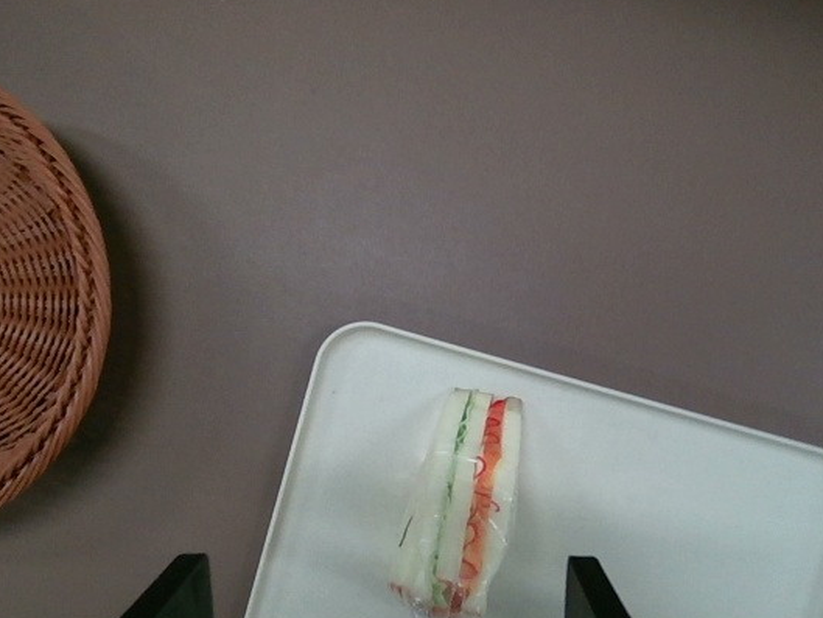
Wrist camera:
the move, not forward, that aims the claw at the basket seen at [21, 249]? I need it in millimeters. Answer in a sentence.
Before approaching the basket, the arm must first move 258 mm to the left and 92 mm up.
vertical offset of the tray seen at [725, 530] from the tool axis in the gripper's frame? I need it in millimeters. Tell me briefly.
Move 95 mm down.
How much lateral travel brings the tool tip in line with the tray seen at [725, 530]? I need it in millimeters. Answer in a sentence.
Measured sideways from the fingers, the position of the tray is 209 mm to the right.
